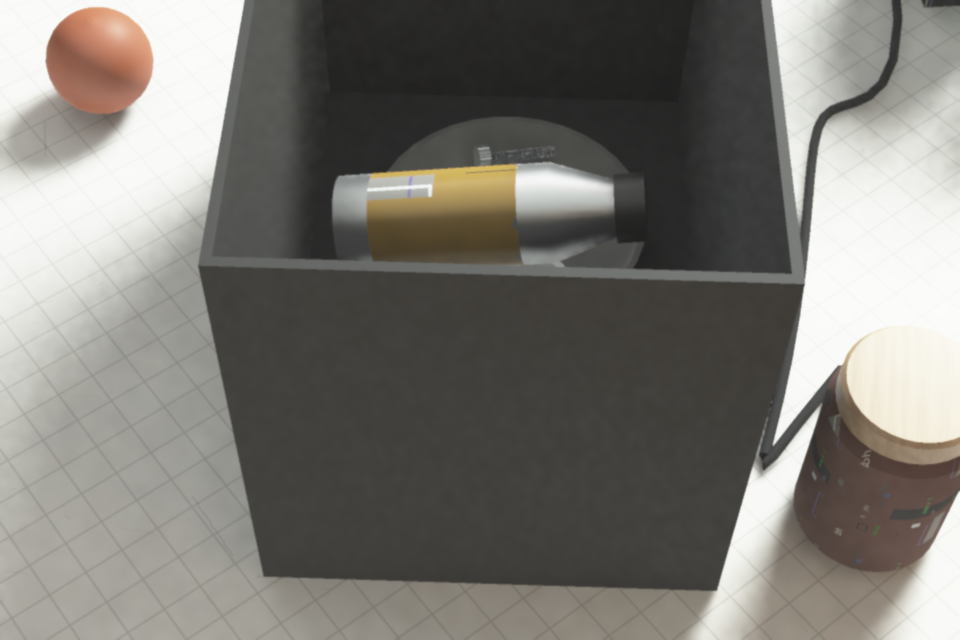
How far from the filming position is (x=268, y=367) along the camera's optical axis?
56.7 centimetres

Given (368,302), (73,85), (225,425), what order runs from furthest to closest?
(73,85), (225,425), (368,302)

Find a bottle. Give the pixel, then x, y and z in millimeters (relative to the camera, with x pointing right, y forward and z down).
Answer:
[485, 214], at (2, 669, -45)

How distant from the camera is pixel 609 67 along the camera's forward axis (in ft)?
2.79

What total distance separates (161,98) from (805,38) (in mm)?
366

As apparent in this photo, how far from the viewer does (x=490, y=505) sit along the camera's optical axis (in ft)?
2.11

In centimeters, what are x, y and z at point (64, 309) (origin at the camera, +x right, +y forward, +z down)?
(-20.6, 78.4, -0.5)

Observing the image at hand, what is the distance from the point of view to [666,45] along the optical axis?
0.84 metres

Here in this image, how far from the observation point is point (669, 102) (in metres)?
0.87

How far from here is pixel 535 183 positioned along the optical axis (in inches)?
26.35

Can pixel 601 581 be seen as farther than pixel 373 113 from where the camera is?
No

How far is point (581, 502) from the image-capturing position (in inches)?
25.11

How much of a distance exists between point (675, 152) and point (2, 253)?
1.164 ft

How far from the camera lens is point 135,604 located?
0.69m

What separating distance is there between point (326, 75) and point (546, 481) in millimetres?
319

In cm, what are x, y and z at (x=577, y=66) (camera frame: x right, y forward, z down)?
(5.2, 85.1, -13.6)

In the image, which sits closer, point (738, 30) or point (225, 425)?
point (738, 30)

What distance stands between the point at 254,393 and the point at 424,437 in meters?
0.07

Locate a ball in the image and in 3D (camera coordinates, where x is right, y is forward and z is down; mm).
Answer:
(99, 60), at (-198, 821, -135)
